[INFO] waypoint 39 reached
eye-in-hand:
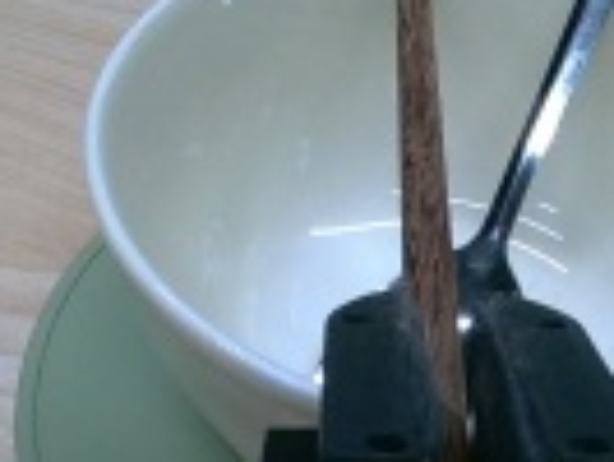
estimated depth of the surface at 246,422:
13.8 centimetres
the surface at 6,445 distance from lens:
19.5 centimetres
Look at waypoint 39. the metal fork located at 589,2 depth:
18.9 centimetres
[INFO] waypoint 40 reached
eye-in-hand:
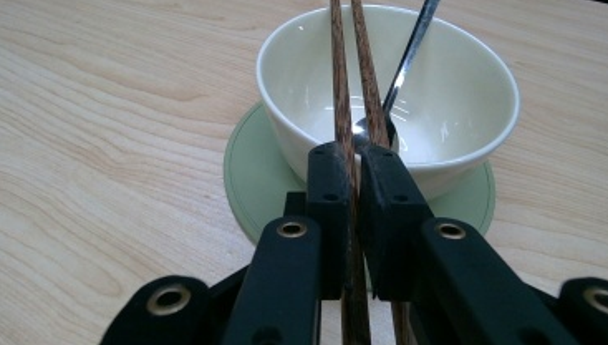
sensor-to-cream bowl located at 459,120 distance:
19.6 centimetres
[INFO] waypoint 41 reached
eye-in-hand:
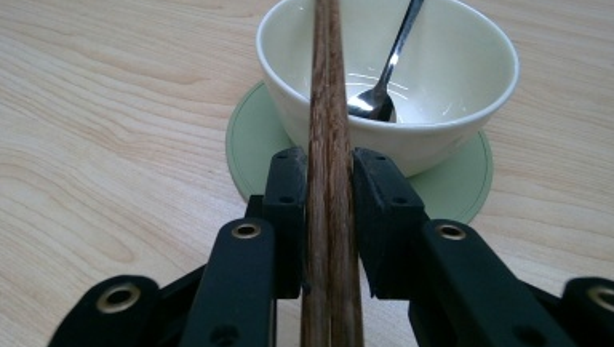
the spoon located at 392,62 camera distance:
19.5 centimetres
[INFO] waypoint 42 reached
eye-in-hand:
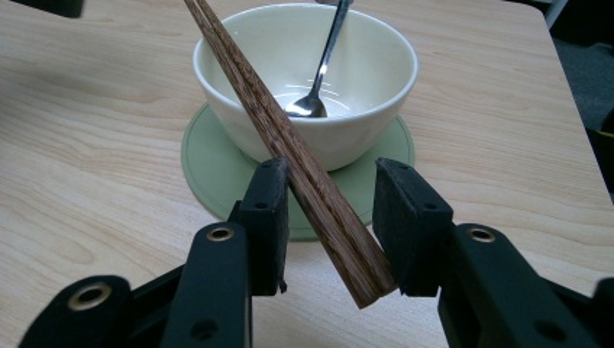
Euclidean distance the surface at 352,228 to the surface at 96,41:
34.6 centimetres
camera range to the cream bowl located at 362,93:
22.0 centimetres
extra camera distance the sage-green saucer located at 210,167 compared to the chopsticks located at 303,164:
10.2 centimetres
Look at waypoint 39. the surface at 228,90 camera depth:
19.0 centimetres
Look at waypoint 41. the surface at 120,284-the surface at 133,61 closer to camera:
the surface at 120,284
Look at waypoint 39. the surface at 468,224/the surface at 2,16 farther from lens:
the surface at 2,16
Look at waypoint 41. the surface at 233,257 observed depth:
6.4 centimetres
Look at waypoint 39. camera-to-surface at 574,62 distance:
18.9 centimetres
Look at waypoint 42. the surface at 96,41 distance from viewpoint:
30.9 centimetres
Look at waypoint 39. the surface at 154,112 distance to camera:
17.2 centimetres
